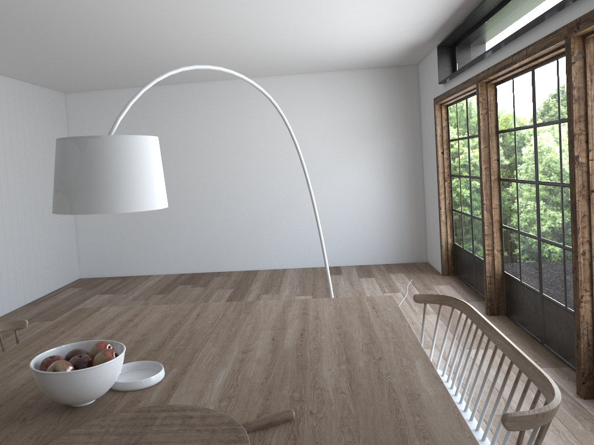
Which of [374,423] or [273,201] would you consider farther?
[273,201]

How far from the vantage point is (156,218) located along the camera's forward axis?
7.89m

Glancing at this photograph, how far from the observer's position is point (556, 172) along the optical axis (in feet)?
12.5

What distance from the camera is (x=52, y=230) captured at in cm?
724

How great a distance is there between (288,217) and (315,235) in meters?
0.47

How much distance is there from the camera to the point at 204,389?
189cm

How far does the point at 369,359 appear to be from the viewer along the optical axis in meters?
2.10

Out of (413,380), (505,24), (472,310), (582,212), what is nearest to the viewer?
(413,380)

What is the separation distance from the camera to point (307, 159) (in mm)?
7713

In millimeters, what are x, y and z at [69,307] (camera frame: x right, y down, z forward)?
(-2724, 1020, 6268)

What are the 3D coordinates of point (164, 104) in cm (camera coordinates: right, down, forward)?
(-198, -176, 770)

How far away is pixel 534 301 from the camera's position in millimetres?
4368

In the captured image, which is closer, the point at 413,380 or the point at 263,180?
the point at 413,380

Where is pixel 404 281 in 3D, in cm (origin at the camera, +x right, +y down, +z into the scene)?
(133, 72, 670)

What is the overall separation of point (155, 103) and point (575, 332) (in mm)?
6259

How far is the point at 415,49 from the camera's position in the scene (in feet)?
21.3

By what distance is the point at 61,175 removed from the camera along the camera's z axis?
193 centimetres

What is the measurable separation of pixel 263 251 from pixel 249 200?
0.79 metres

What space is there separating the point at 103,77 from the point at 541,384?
6.50 metres

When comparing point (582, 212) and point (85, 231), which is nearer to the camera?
point (582, 212)

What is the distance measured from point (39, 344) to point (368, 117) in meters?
5.97

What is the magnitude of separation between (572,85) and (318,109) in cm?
474

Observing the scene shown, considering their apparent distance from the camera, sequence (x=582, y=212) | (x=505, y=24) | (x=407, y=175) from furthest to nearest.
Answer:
(x=407, y=175)
(x=505, y=24)
(x=582, y=212)
